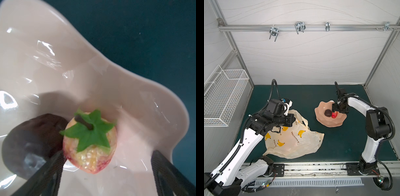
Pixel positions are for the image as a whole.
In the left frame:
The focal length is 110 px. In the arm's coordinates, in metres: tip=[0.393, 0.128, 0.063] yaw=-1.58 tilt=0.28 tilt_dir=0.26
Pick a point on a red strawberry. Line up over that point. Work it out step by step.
Red strawberry: pixel (89, 149)
Spot straight below the gripper: (103, 159)
Offset right in the picture ≈ -0.010 m
Offset up in the picture ≈ 0.016 m
Picture right, in the arm's axes = (cos(yaw), sin(yaw)) = (cos(-1.58), sin(-1.58)) = (-0.009, -1.000)
Picture up, in the arm's axes = (-sin(yaw), cos(yaw)) = (1.000, -0.009)
Move = offset right × picture right + offset up × picture up = -0.010 × (-0.009, -1.000) + 0.016 × (1.000, -0.009) = (0.016, 0.010) m
Goal = tip + move = (0.393, 0.128) + (0.016, 0.010) = (0.409, 0.138) m
Distance to move = √(0.016² + 0.010²) = 0.019 m
Lined up before the move (within 0.02 m)? 0.019 < 0.02, so yes
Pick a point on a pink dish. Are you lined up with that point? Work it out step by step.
Pink dish: pixel (13, 68)
Spot straight below the gripper: (103, 159)
Offset right in the picture ≈ -0.082 m
Offset up in the picture ≈ 0.072 m
Picture right, in the arm's axes = (cos(yaw), sin(yaw)) = (cos(-1.58), sin(-1.58)) = (-0.009, -1.000)
Picture up, in the arm's axes = (-sin(yaw), cos(yaw)) = (1.000, -0.009)
Move = offset right × picture right + offset up × picture up = -0.082 × (-0.009, -1.000) + 0.072 × (1.000, -0.009) = (0.073, 0.081) m
Goal = tip + move = (0.393, 0.128) + (0.073, 0.081) = (0.466, 0.209) m
Distance to move = √(0.073² + 0.081²) = 0.109 m
Lined up (within 0.02 m)? 0.109 ≥ 0.02, so no
